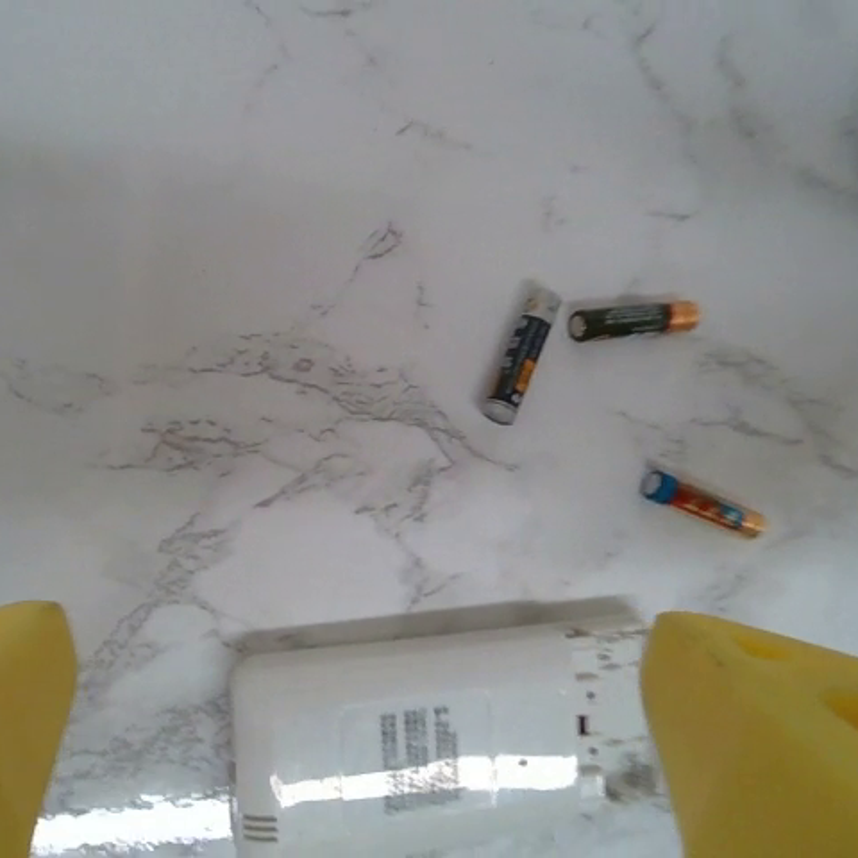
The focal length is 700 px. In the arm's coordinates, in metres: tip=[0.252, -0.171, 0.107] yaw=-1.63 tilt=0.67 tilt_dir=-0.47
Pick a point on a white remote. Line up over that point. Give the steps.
White remote: at (410, 733)
Spot straight below the gripper: (250, 564)
Error right in the image ≈ 0.040 m
Error up in the image ≈ -0.042 m
Image right, in the arm's axes = (cos(yaw), sin(yaw)) = (cos(-1.63), sin(-1.63)) = (-0.059, -0.998)
Image up, in the arm's axes = (-sin(yaw), cos(yaw)) = (0.998, -0.059)
Move = error right × image right + error up × image up = 0.040 × (-0.059, -0.998) + (-0.042) × (0.998, -0.059) = (-0.044, -0.037) m
New position = tip + move = (0.252, -0.171) + (-0.044, -0.037) = (0.208, -0.208) m
Length of the move = √((-0.044)² + (-0.037)²) = 0.057 m
Lined up already (within 0.02 m)? 0.057 ≥ 0.02, so no
